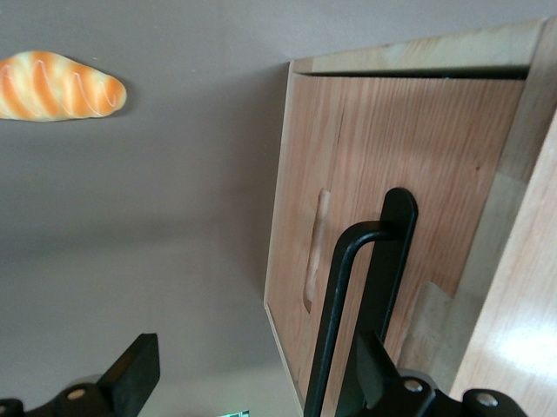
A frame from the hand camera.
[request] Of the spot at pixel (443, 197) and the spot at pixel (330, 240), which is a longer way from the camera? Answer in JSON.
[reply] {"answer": "spot at pixel (330, 240)"}
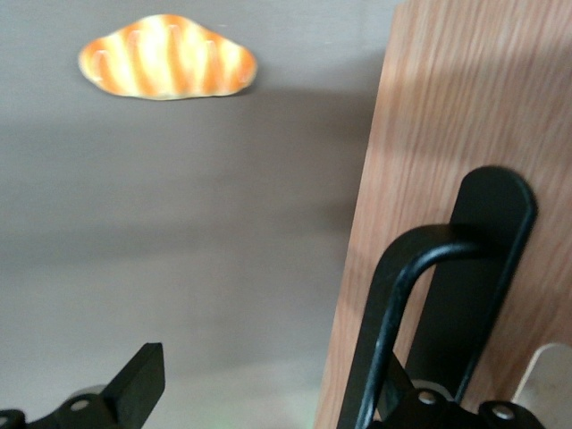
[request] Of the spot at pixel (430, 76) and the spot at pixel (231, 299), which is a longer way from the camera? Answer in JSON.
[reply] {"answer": "spot at pixel (231, 299)"}
